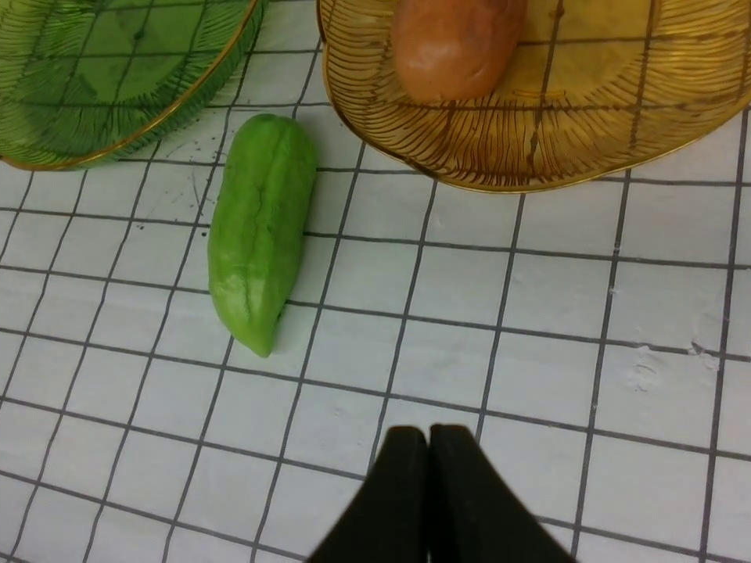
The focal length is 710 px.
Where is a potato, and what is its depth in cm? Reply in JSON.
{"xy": [456, 36], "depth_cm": 34.0}
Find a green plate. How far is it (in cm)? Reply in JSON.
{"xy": [88, 75], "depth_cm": 49.7}
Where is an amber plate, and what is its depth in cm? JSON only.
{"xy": [637, 71], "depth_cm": 35.6}
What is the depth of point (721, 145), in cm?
33.1
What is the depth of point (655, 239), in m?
0.326
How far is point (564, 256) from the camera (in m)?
0.338
